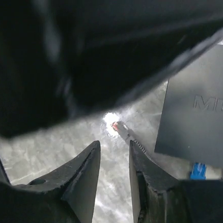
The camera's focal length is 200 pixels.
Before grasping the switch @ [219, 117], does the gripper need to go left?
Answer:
No
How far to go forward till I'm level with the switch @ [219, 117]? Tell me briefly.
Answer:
Approx. 2.6 cm.
